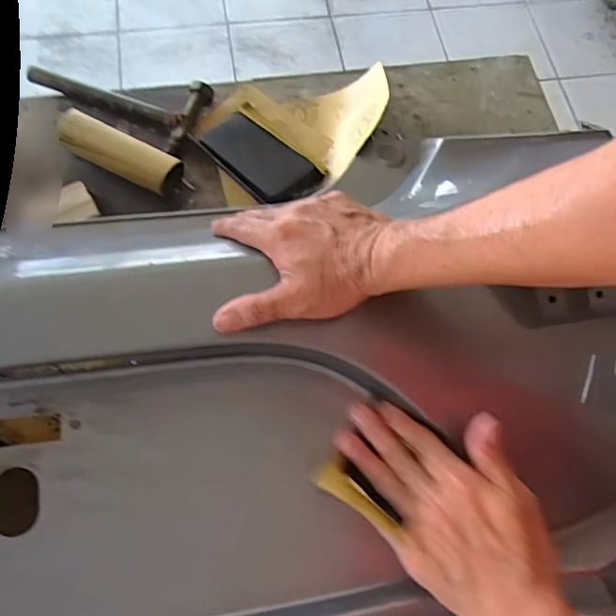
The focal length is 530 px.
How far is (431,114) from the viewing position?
66.2 cm

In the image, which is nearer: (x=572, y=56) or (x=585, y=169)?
(x=585, y=169)

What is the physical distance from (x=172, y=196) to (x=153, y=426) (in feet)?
0.914

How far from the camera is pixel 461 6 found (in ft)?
5.063

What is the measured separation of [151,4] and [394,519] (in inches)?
63.05

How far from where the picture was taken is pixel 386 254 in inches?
14.75

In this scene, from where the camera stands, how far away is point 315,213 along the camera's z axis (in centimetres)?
42.1

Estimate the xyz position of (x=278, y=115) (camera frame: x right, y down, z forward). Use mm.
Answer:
(-36, -234, 652)

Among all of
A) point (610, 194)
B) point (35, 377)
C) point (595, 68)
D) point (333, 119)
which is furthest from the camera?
point (595, 68)

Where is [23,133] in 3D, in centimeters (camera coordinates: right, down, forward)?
(-33.7, -20.6, 63.3)

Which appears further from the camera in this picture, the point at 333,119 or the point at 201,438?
the point at 333,119

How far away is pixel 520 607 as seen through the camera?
348 mm

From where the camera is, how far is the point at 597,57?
152.3 cm

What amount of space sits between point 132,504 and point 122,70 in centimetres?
132.3

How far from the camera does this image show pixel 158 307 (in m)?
0.408

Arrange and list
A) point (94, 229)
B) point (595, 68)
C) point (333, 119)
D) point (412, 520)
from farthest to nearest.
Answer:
point (595, 68)
point (333, 119)
point (94, 229)
point (412, 520)

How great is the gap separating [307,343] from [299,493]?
0.411 feet

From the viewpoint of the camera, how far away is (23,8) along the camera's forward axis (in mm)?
1456

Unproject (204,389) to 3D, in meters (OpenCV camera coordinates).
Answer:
(-0.087, 0.068, 0.449)

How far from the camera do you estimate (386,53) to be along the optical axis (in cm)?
146.3

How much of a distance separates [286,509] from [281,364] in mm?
118

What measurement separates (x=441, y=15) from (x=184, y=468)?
1531mm

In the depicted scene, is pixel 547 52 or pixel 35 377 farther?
pixel 547 52
